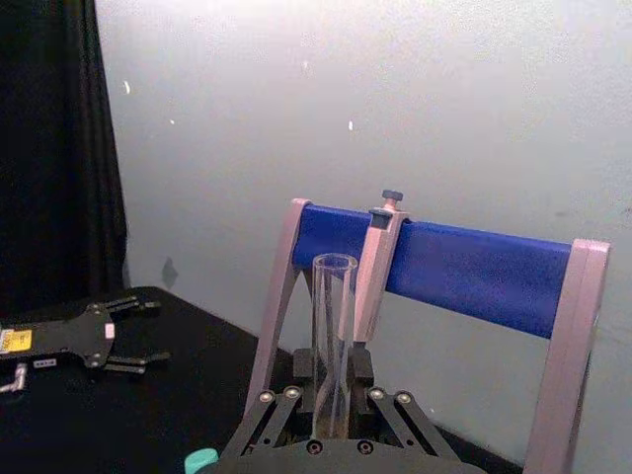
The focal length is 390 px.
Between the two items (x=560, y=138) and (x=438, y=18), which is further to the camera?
(x=438, y=18)

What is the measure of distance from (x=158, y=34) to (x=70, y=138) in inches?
14.11

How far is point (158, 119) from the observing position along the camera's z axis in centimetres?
79.2

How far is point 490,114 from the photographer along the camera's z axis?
0.388 metres

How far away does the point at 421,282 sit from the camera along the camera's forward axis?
33.0 centimetres

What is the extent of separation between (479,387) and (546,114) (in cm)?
29.6

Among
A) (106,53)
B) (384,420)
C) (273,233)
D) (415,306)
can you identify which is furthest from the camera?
(106,53)

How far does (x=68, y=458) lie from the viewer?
1.314ft

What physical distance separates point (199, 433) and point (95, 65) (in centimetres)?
85.4

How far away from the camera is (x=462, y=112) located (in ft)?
1.329

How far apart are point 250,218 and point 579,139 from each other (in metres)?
0.466

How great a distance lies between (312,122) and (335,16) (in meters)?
0.134

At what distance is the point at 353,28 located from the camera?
18.68 inches

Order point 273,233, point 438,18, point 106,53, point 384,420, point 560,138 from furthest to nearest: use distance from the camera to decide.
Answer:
point 106,53 → point 273,233 → point 438,18 → point 560,138 → point 384,420

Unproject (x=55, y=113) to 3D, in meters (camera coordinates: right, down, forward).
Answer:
(-0.593, -0.286, 0.887)

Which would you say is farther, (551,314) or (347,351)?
(551,314)

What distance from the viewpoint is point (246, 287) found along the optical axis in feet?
2.262

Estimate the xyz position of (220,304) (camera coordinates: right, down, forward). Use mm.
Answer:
(-178, 129, 747)

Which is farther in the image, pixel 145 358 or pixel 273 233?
pixel 273 233

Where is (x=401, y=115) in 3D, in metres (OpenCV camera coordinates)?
(0.102, -0.142, 0.451)

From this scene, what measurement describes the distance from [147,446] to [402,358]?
31.3 centimetres

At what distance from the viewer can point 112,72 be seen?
890 mm

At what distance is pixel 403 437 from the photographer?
116 mm
